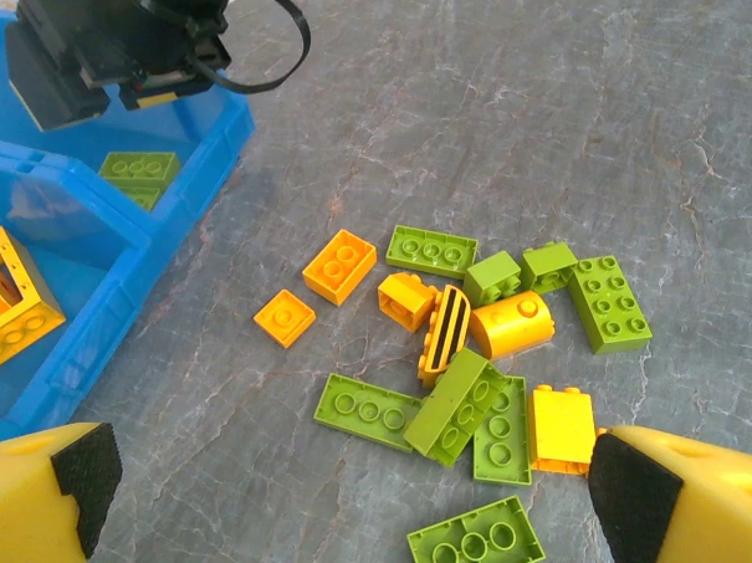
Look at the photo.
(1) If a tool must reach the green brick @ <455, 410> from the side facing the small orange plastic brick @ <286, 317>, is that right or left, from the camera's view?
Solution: left
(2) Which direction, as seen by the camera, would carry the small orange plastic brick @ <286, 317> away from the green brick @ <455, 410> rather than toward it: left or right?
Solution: left
